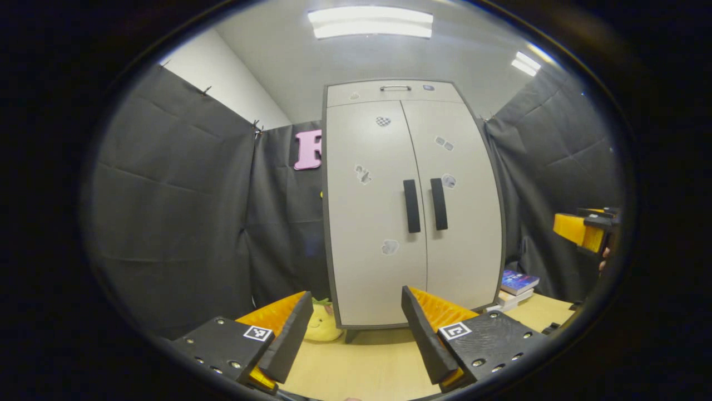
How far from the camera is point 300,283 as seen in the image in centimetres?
105.8

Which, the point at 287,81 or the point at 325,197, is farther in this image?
the point at 287,81

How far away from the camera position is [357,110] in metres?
0.558

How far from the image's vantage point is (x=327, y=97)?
595 millimetres

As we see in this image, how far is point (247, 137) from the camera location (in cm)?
112.0

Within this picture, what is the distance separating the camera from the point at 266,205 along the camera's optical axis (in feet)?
3.587

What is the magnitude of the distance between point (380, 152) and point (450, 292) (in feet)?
1.736

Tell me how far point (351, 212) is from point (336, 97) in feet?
1.700

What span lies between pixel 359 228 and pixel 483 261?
407 millimetres

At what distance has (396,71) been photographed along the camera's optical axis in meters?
1.729

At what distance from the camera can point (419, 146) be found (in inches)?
19.55

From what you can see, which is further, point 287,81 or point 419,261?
point 287,81

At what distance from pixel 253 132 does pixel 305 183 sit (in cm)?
72.2

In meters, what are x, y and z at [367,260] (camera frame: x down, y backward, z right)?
(0.184, -0.480, 0.037)

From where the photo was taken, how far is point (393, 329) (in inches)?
20.17

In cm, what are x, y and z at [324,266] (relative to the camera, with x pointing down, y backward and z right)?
(46.0, -107.3, -19.5)

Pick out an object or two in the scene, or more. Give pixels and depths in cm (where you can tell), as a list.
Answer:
- shoe cabinet (411,206): 44.5 cm
- tabletop (367,365)
